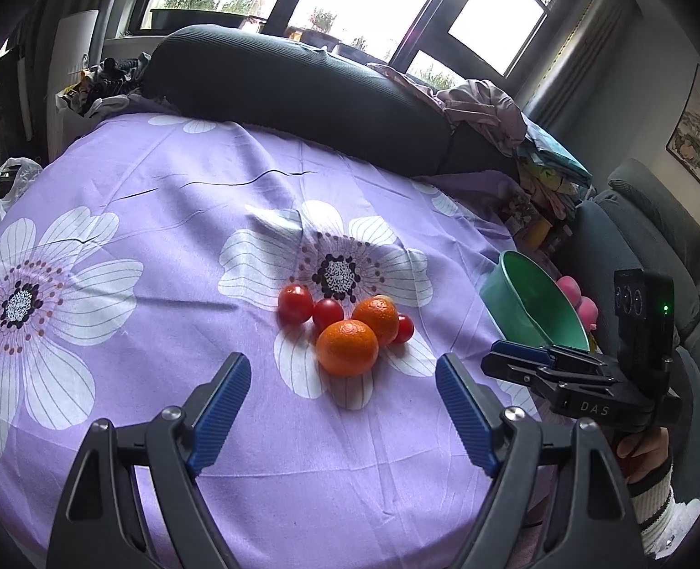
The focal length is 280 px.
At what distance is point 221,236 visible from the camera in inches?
8.73

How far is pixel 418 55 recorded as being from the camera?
937 mm

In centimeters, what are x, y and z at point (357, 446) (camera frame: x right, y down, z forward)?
(0.5, 10.8, 16.5)

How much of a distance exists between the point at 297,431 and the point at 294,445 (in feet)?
0.034

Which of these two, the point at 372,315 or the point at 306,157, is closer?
the point at 372,315

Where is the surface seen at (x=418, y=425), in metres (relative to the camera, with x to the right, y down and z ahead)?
(0.055, 0.113, 0.199)

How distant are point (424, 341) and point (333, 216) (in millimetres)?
173

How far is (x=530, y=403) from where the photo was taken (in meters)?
0.231

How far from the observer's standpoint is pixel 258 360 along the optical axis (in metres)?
0.165

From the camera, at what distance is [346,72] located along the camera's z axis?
0.482m

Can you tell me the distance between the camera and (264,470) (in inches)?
4.68

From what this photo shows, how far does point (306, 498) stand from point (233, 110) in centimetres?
60.9

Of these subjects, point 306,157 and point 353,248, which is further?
point 306,157

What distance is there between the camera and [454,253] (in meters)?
0.424

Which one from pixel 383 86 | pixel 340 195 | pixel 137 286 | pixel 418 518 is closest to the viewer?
pixel 418 518

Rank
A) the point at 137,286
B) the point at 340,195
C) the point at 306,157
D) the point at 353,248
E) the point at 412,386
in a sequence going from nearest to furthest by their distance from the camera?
the point at 137,286
the point at 412,386
the point at 353,248
the point at 340,195
the point at 306,157

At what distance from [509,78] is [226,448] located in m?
1.755

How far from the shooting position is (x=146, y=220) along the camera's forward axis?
0.214 meters

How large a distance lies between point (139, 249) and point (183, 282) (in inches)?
2.45

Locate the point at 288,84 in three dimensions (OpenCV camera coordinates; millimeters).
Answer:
(-124, -408, 454)

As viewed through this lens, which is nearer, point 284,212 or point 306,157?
point 284,212

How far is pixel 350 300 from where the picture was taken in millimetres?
270

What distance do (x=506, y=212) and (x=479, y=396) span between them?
76.0 centimetres
